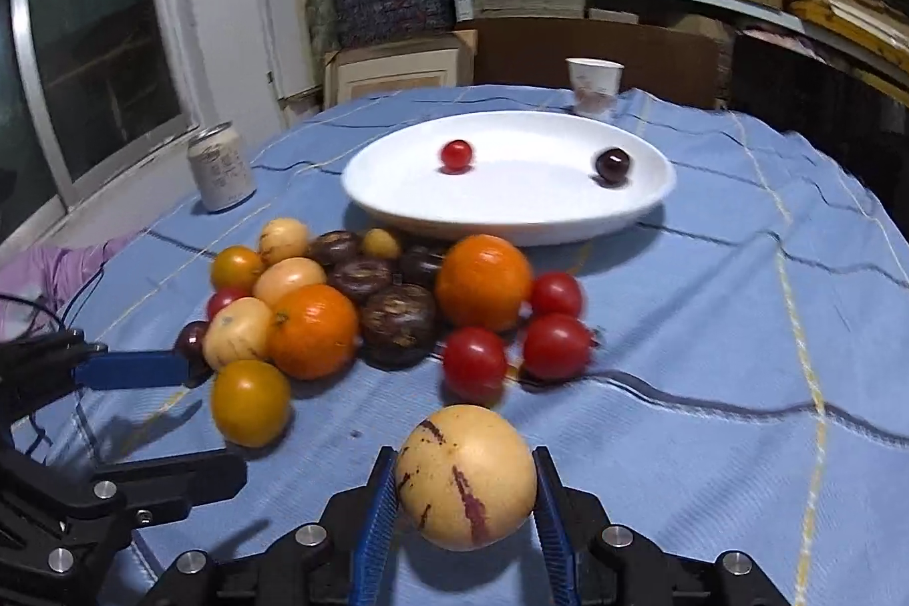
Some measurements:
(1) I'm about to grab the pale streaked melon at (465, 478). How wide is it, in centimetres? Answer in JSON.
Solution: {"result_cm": 4}
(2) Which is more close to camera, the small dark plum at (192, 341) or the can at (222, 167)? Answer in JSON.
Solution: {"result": "small dark plum"}
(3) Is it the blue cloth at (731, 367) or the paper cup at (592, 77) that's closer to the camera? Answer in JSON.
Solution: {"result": "blue cloth"}
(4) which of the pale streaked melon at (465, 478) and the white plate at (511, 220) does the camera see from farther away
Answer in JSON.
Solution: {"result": "white plate"}
